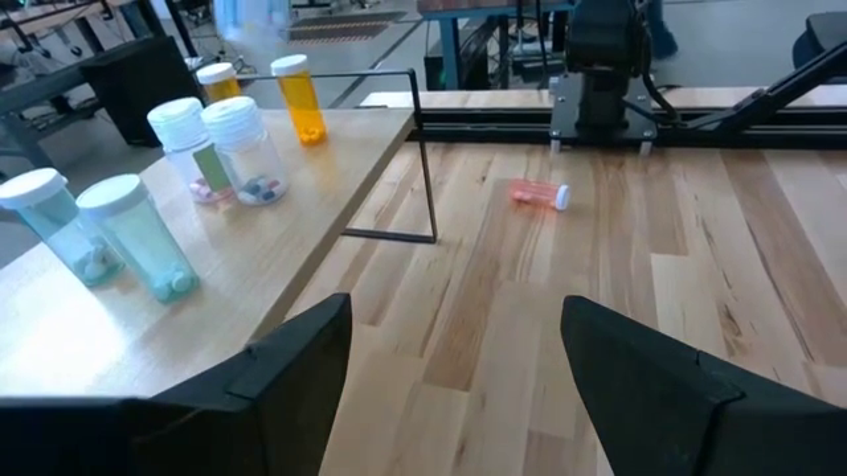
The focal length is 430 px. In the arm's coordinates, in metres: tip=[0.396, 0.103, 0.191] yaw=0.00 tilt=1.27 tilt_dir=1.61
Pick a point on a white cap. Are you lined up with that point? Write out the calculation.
White cap: at (119, 192)
Where the gripper would land, going straight down: below the image
Offset right in the image ≈ -0.146 m
Offset up in the image ≈ 0.087 m
Image right, in the arm's axes = (cos(yaw), sin(yaw)) = (cos(0.00), sin(0.00)) = (1.000, 0.000)
Image up, in the arm's axes = (-sin(yaw), cos(yaw)) = (0.000, 1.000)
Move = offset right × image right + offset up × image up = -0.146 × (1.000, 0.000) + 0.087 × (0.000, 1.000) = (-0.146, 0.087) m
Goal = tip + move = (0.396, 0.103) + (-0.146, 0.087) = (0.250, 0.190) m
Distance to move = √((-0.146)² + 0.087²) = 0.170 m
Lined up (within 0.02 m)? 0.170 ≥ 0.02, so no
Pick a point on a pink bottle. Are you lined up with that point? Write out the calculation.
Pink bottle: at (543, 193)
Where the gripper would land, going straight down: below the image
Offset right in the image ≈ 0.094 m
Offset up in the image ≈ 0.331 m
Image right, in the arm's axes = (cos(yaw), sin(yaw)) = (cos(0.00), sin(0.00)) = (1.000, 0.000)
Image up, in the arm's axes = (-sin(yaw), cos(yaw)) = (0.000, 1.000)
Move = offset right × image right + offset up × image up = 0.094 × (1.000, 0.000) + 0.331 × (0.000, 1.000) = (0.094, 0.331) m
Goal = tip + move = (0.396, 0.103) + (0.094, 0.331) = (0.490, 0.434) m
Distance to move = √(0.094² + 0.331²) = 0.344 m
Lined up (within 0.02 m)? 0.344 ≥ 0.02, so no
